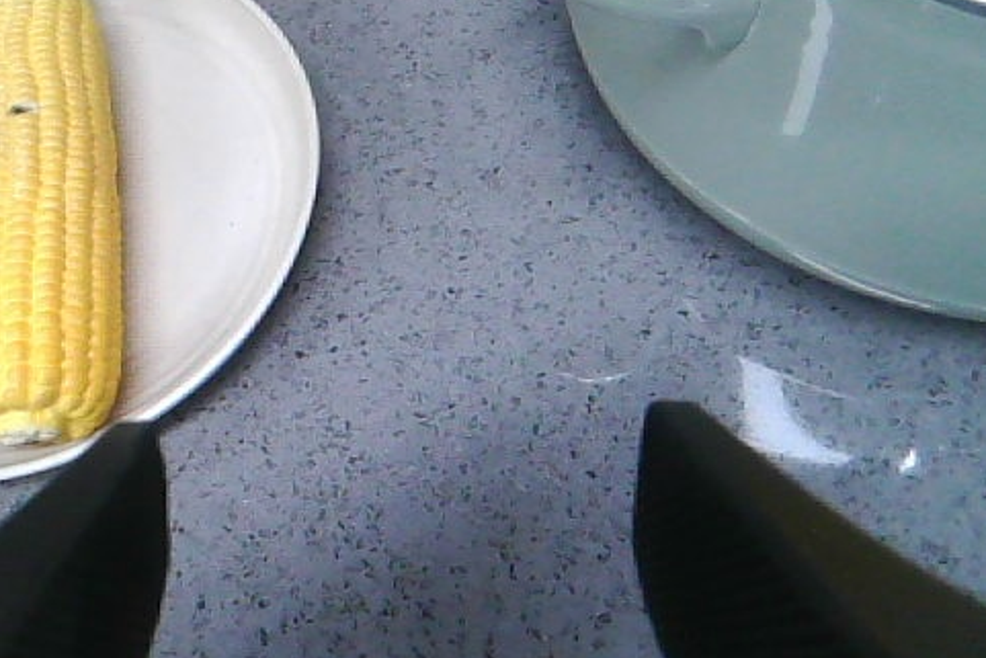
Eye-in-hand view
### where's the pot at pixel x=857, y=97 from the tool tip, lateral vertical and depth
A rough figure will do.
Right by 10 centimeters / up by 2 centimeters / forward by 11 centimeters.

### How far is the cream plate at pixel x=214, y=101 beyond where the jaws currently end, along the gripper axis? A rough figure will do.
25 centimeters.

### Should the hand be moved left or right to match up with the cream plate at pixel x=214, y=101?
Left.

